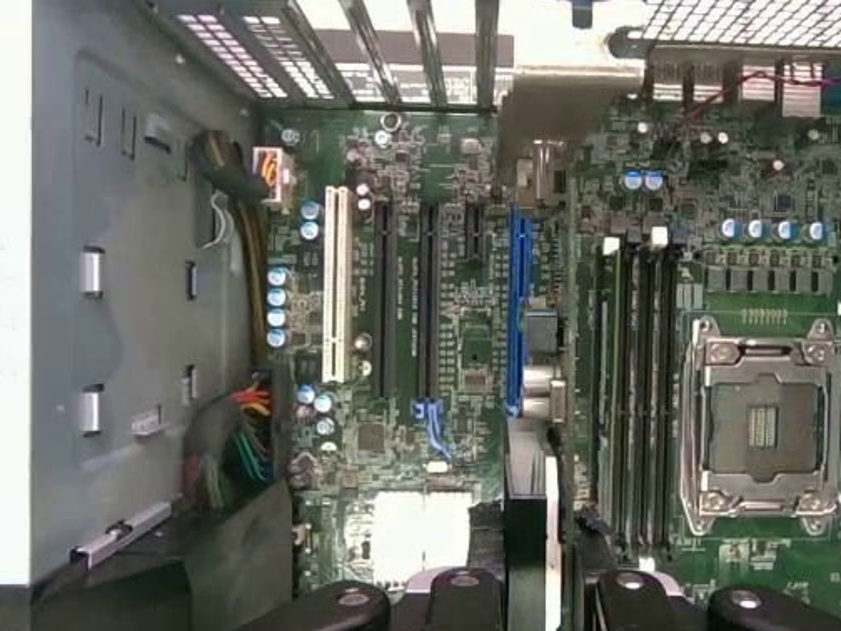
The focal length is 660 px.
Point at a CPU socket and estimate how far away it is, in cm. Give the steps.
Location: (763, 396)
Endpoints: (759, 515), (762, 337)
Size in the image = sqrt((762 - 759)**2 + (515 - 337)**2) = 178 px
Actual size ~ 8.4 cm
Distance from the camera = focal length * actual size / size in the image = 660 * 8.4 / 178 = 31.1 cm
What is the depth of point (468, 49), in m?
0.234
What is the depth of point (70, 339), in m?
0.171
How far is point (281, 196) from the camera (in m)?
0.278
